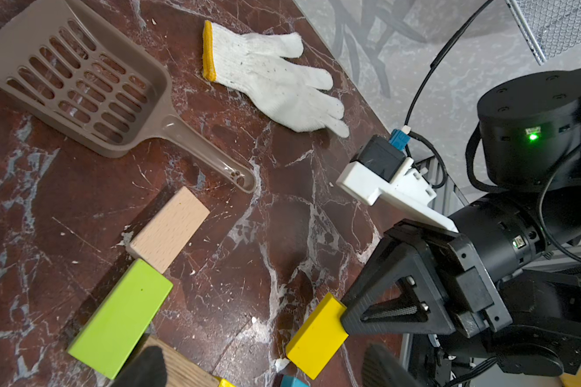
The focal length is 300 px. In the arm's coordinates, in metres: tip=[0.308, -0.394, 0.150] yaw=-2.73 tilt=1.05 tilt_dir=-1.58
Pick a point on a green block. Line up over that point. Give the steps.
Green block: pixel (104, 344)
Where the gripper would land: (146, 352)
Gap right in the picture ≈ -0.029 m
Gap up in the picture ≈ 0.004 m
Picture right, in the arm's axes = (cos(yaw), sin(yaw)) = (cos(-2.73), sin(-2.73)) = (-0.916, -0.400)
Picture up, in the arm's axes = (-sin(yaw), cos(yaw)) = (0.400, -0.916)
Move = gap right * picture right + gap up * picture up = -0.029 * (-0.916, -0.400) + 0.004 * (0.400, -0.916) = (0.028, 0.008) m
Goal = tip + move = (0.308, -0.394) + (0.028, 0.008) = (0.336, -0.386) m
Length of the move = sqrt(0.028^2 + 0.008^2) = 0.029 m
Lined up already (within 0.02 m)? 0.029 >= 0.02, so no
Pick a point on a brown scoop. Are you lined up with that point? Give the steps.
Brown scoop: pixel (86, 79)
Where the gripper would land: (146, 352)
Gap right in the picture ≈ -0.075 m
Gap up in the picture ≈ 0.175 m
Picture right, in the arm's axes = (cos(yaw), sin(yaw)) = (cos(-2.73), sin(-2.73)) = (-0.916, -0.400)
Picture up, in the arm's axes = (-sin(yaw), cos(yaw)) = (0.400, -0.916)
Move = gap right * picture right + gap up * picture up = -0.075 * (-0.916, -0.400) + 0.175 * (0.400, -0.916) = (0.139, -0.130) m
Goal = tip + move = (0.308, -0.394) + (0.139, -0.130) = (0.447, -0.524) m
Length of the move = sqrt(0.139^2 + (-0.130)^2) = 0.190 m
Lined up (within 0.02 m)? 0.190 >= 0.02, so no
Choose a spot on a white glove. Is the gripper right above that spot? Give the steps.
White glove: pixel (244, 63)
Where the gripper would land: (146, 352)
Gap right in the picture ≈ 0.057 m
Gap up in the picture ≈ 0.266 m
Picture right, in the arm's axes = (cos(yaw), sin(yaw)) = (cos(-2.73), sin(-2.73)) = (-0.916, -0.400)
Picture up, in the arm's axes = (-sin(yaw), cos(yaw)) = (0.400, -0.916)
Move = gap right * picture right + gap up * picture up = 0.057 * (-0.916, -0.400) + 0.266 * (0.400, -0.916) = (0.054, -0.266) m
Goal = tip + move = (0.308, -0.394) + (0.054, -0.266) = (0.362, -0.660) m
Length of the move = sqrt(0.054^2 + (-0.266)^2) = 0.271 m
Lined up (within 0.02 m)? 0.271 >= 0.02, so no
